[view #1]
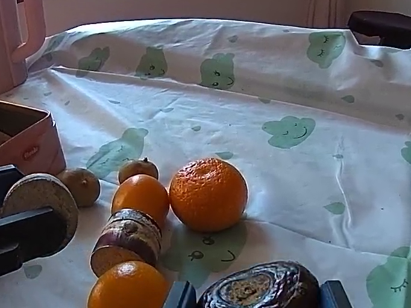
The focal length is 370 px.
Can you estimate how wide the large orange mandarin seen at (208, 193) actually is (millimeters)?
45 millimetres.

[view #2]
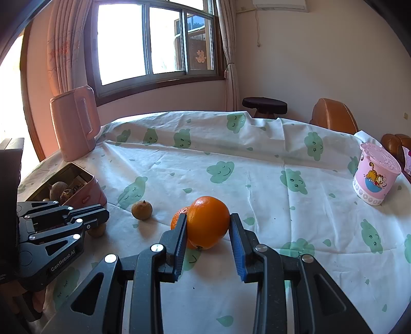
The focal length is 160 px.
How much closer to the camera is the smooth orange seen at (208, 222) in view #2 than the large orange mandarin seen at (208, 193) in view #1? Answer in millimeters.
98 millimetres.

